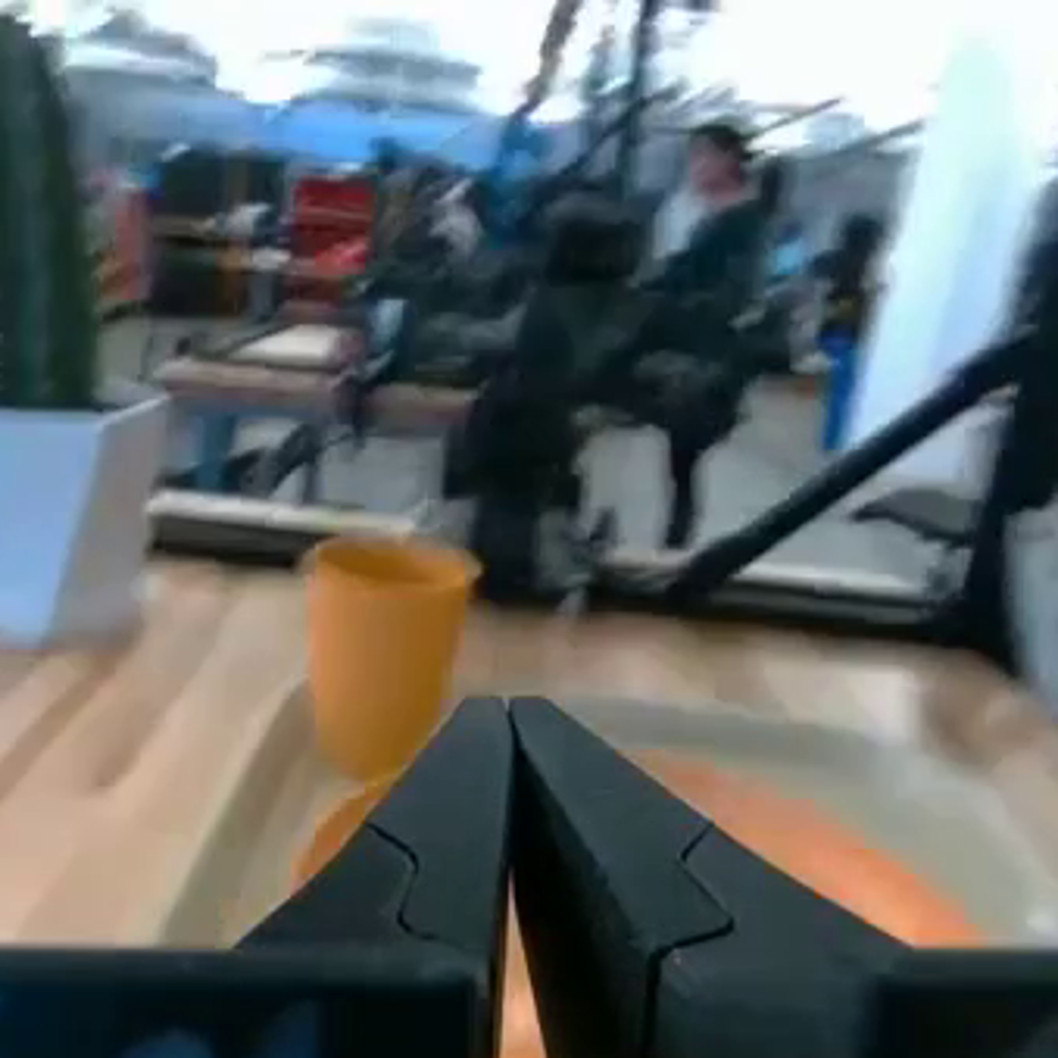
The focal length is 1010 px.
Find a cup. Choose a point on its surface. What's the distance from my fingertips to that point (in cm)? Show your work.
Where the fingertips would meet: at (516, 747), depth: about 11.0 cm
Cup: at (363, 597), depth: about 42.7 cm
Ahead = object depth - fingertip depth = 42.7 - 11.0 = 31.7 cm
Right of the fingertips: about -3.5 cm
Down from the fingertips: about -0.8 cm
Total distance = sqrt(ahead^2 + right^2 + down^2) = sqrt(31.7^2 + (-3.5)^2 + (-0.8)^2) = 31.9 cm
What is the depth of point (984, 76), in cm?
401.3
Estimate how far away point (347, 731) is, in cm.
45.2
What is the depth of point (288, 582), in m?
0.759
